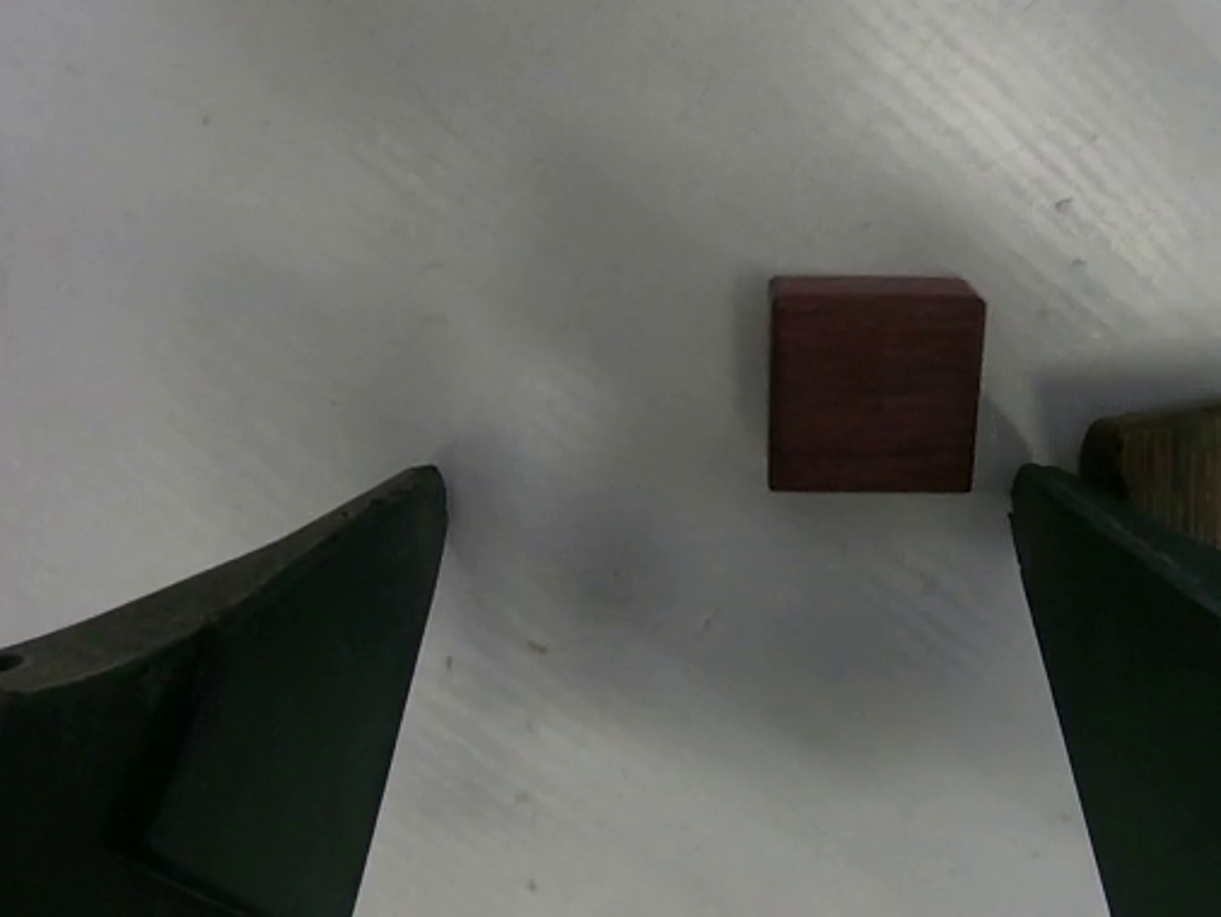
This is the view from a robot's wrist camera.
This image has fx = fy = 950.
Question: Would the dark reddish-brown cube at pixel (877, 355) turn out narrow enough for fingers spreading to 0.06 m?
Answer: yes

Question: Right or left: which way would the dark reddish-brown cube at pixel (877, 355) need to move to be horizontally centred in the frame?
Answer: left

